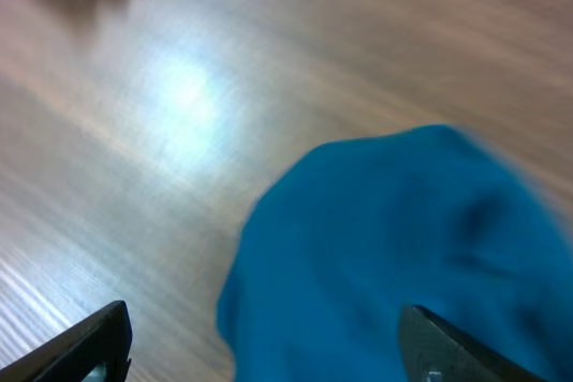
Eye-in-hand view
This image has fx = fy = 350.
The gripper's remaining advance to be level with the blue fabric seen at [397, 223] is 140 millimeters.
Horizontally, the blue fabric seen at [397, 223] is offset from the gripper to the right.
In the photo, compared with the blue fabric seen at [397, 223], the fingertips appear lower.
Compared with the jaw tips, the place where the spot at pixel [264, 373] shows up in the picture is lower.
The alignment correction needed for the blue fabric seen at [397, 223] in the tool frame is 87 millimeters to the right and 49 millimeters down.
